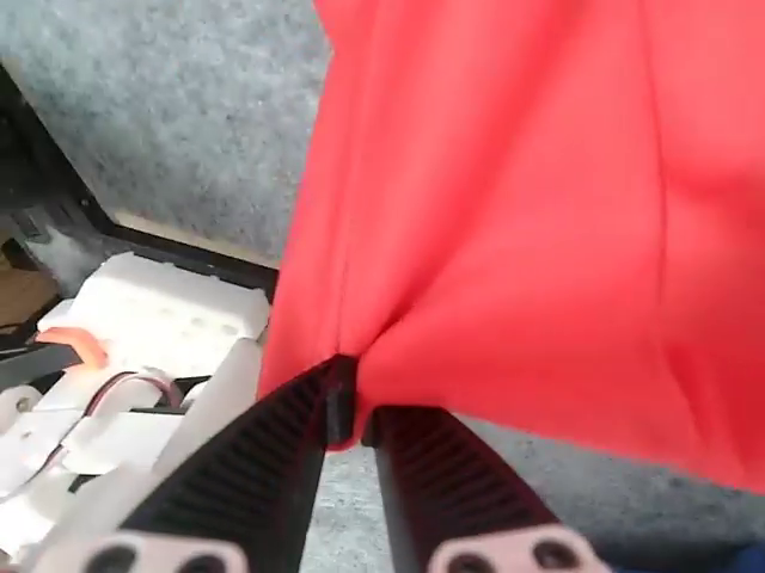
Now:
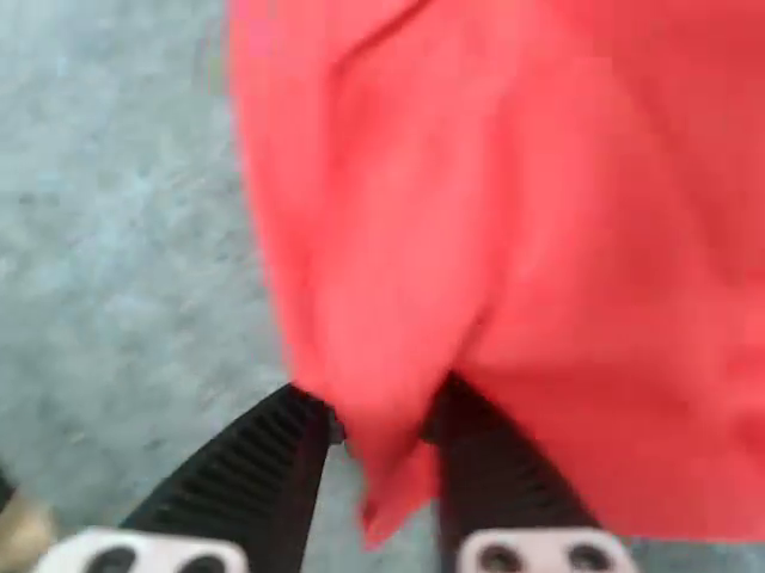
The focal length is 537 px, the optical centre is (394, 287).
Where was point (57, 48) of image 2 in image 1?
out of view
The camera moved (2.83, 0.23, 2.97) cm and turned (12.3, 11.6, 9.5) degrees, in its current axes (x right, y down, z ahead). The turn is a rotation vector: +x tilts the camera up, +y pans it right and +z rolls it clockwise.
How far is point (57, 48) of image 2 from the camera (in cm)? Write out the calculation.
Match in image 1: out of view, so can't triangulate
Depth by eye ≈ 9.3 cm
